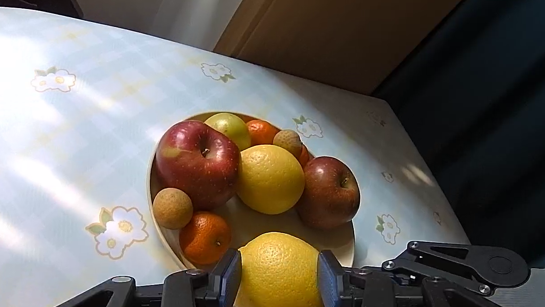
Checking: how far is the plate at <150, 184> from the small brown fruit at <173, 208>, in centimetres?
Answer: 3.8 cm.
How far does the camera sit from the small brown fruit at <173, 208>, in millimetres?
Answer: 206 mm.
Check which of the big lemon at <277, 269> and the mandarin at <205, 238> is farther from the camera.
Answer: The mandarin.
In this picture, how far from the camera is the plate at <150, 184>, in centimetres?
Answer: 23.1 cm.
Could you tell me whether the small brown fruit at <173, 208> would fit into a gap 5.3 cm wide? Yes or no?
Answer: Yes.
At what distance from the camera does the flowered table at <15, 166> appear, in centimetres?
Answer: 19.7 cm.
